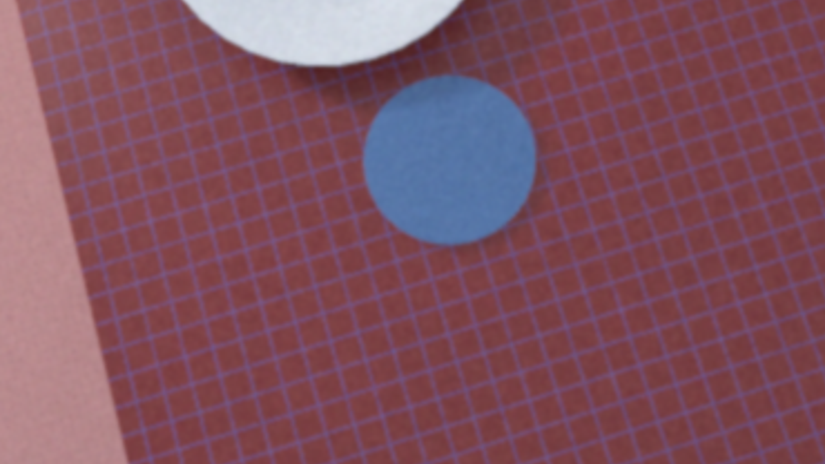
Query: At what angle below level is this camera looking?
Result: 80°
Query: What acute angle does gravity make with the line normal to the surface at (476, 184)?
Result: 0°
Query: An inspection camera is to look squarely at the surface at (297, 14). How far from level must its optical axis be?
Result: 66°
